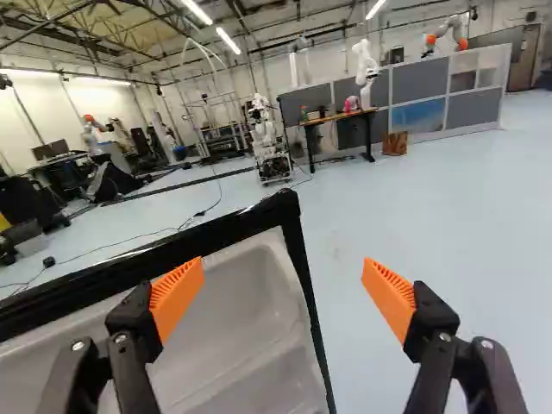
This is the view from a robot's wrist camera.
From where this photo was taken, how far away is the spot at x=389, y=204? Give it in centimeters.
185.5 cm
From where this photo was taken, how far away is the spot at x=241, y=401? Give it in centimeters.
26.4 cm
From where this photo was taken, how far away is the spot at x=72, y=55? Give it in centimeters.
529.0 cm
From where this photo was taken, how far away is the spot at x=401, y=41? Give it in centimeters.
668.1 cm
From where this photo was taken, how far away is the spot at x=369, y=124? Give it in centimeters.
307.3 cm
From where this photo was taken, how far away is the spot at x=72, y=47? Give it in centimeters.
526.9 cm
